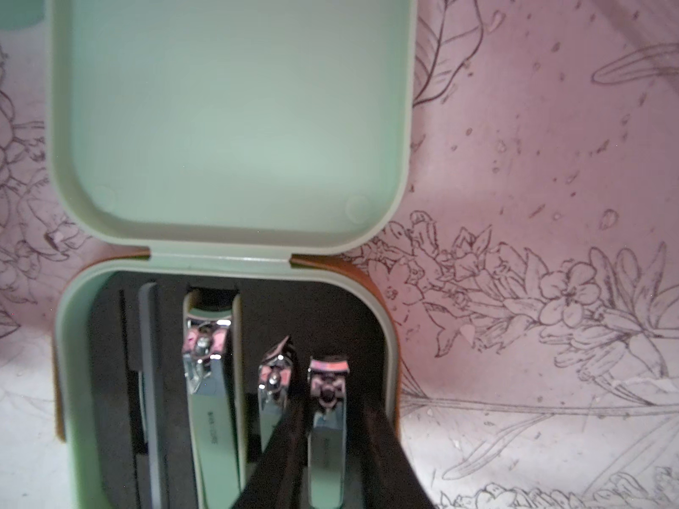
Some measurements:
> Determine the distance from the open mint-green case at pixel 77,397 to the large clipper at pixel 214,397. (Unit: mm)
49 mm.
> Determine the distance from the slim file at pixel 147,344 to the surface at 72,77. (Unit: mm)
84 mm.
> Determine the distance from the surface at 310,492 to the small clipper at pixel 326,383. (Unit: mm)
36 mm.
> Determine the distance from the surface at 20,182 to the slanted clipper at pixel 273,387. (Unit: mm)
114 mm.
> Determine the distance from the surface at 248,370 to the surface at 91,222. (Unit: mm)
66 mm.
